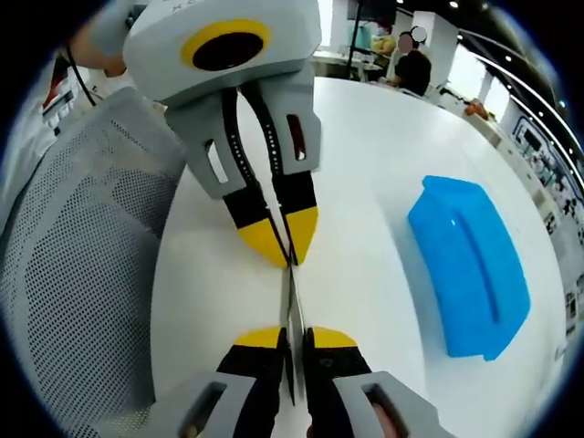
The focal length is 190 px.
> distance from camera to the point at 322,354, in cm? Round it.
7
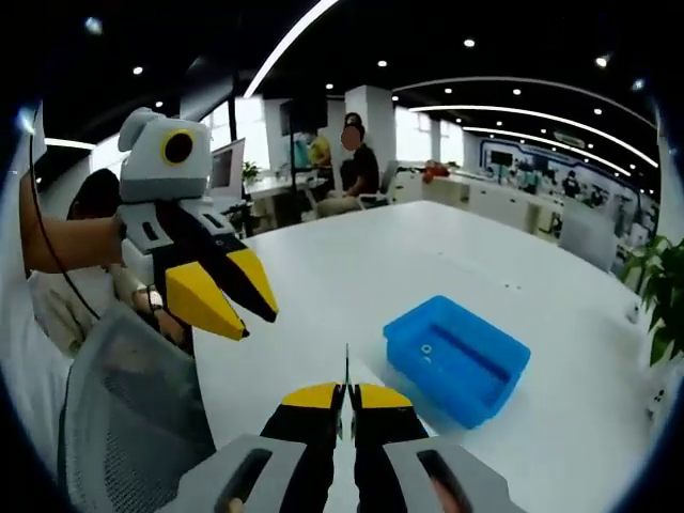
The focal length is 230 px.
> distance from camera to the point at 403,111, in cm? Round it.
432
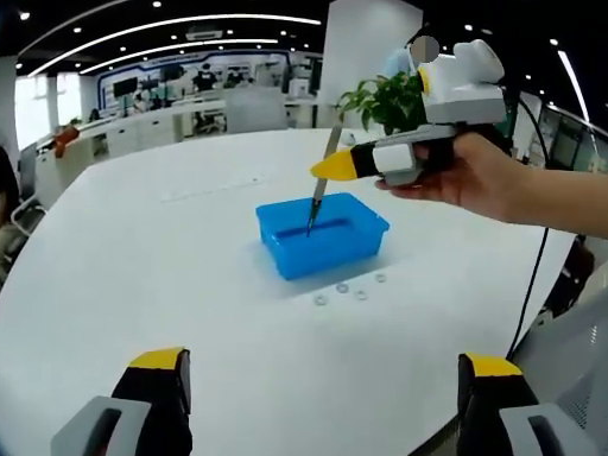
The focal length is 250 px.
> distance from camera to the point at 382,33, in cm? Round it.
218
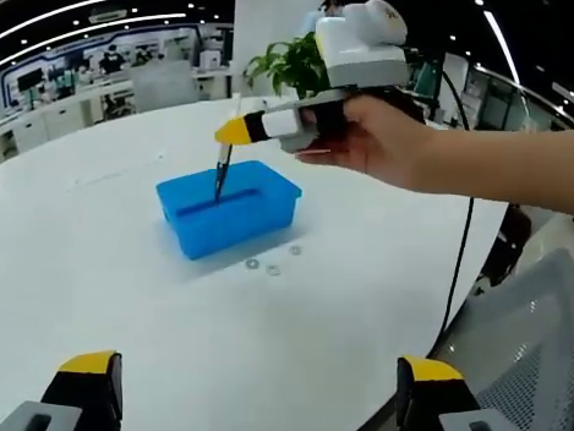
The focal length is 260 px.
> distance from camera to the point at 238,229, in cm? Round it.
31
